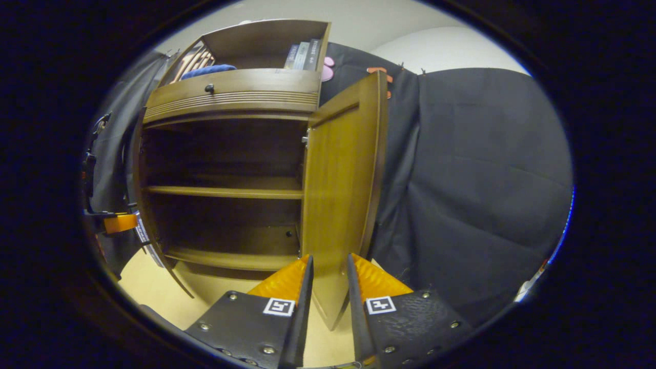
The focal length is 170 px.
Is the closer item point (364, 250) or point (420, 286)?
point (364, 250)

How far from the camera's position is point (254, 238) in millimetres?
635

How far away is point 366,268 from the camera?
0.362 feet

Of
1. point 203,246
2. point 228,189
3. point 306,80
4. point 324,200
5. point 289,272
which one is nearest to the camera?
point 289,272

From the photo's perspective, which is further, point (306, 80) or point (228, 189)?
point (228, 189)

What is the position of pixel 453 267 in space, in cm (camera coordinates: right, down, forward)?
(65.7, 46.8, 56.8)

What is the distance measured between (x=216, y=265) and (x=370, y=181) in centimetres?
58.4

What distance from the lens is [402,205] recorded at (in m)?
1.01

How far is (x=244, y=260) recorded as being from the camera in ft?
1.58

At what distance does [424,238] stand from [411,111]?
900 millimetres

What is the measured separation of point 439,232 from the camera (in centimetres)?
70.9

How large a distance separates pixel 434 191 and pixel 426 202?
9.3 cm

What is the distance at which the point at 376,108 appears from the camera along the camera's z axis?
11.8cm

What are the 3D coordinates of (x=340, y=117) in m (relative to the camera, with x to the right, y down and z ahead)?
(0.017, -0.107, 0.196)

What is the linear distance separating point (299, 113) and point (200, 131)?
0.51 metres

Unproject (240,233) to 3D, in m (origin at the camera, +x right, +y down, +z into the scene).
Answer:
(-0.404, 0.233, 0.644)

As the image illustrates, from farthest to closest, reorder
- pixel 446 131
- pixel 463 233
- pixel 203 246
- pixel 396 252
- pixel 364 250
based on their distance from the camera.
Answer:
pixel 396 252, pixel 446 131, pixel 463 233, pixel 203 246, pixel 364 250

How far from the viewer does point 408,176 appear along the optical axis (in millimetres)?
945

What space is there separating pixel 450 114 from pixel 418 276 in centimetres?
114.5

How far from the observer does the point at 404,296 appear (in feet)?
0.20

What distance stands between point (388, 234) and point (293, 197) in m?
0.90

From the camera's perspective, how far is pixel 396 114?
842 millimetres

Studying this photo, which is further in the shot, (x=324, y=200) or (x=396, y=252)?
(x=396, y=252)
